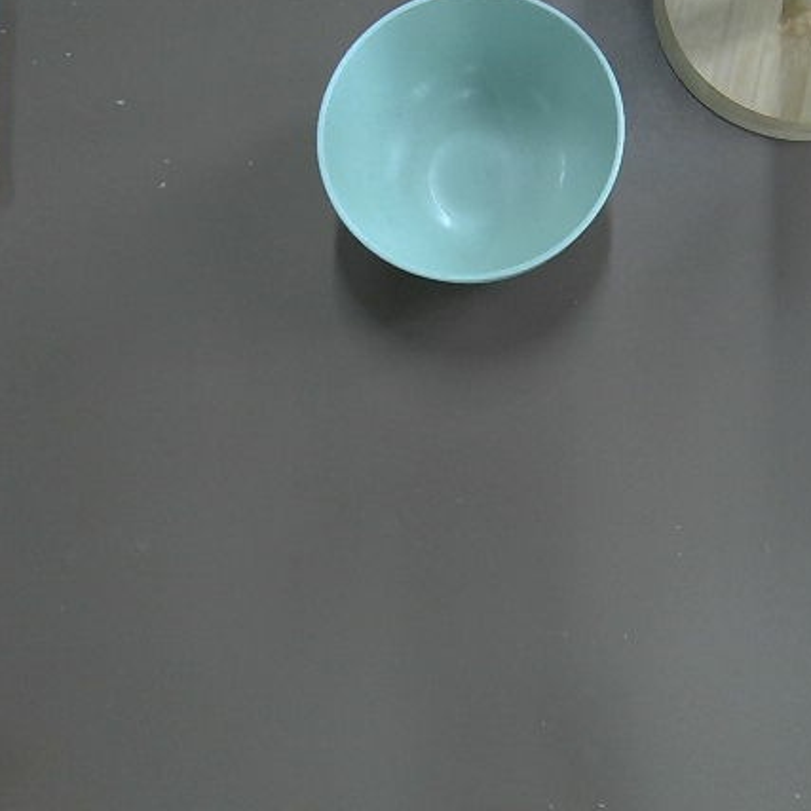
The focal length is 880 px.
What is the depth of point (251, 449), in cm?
42.4
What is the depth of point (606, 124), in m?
0.386
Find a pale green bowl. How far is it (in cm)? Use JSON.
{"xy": [470, 128], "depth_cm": 43.0}
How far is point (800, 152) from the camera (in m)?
0.428
